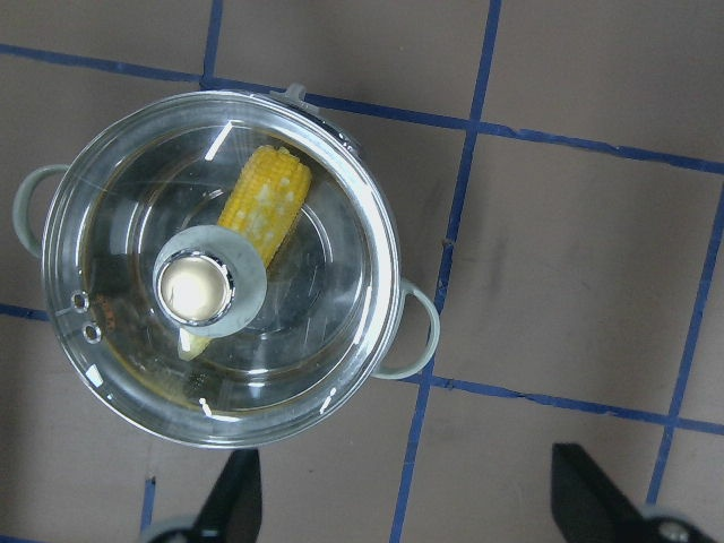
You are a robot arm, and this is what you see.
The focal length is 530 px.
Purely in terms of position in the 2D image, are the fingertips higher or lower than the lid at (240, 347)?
Lower.

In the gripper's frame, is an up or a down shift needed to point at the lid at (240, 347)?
Down.

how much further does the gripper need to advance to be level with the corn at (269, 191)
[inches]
9.3 in.

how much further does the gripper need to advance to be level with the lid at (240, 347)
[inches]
11.1 in.

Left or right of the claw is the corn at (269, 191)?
Left.

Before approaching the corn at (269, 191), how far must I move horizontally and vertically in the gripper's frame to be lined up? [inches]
3.2 in to the left, then 3.6 in up.

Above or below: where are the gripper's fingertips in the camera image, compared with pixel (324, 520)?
Above.

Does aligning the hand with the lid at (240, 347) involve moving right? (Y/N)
N.

